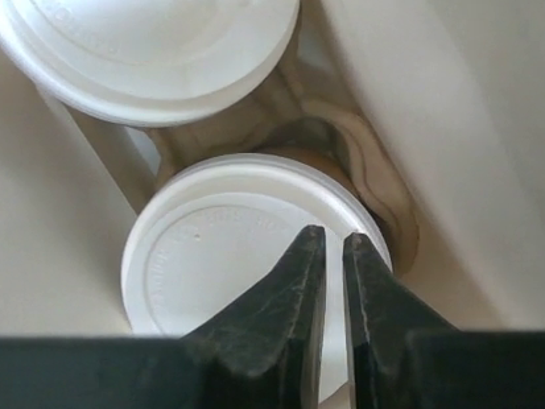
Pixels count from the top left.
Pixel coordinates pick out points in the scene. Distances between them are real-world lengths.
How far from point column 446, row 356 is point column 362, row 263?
8.2 cm

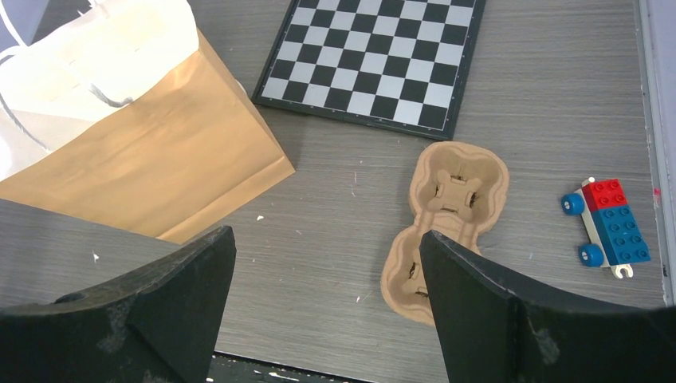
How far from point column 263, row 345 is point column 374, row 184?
26.8 cm

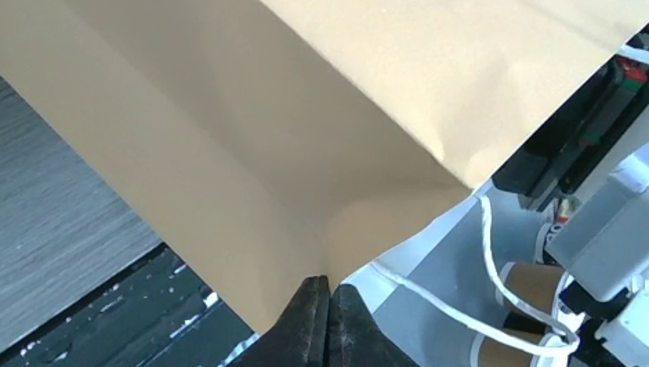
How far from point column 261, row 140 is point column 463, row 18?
5.1 cm

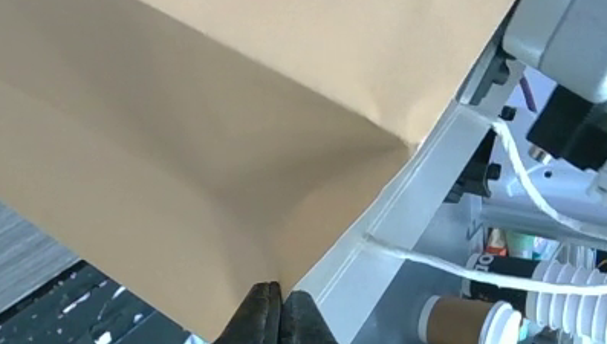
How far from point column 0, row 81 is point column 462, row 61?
10.7 cm

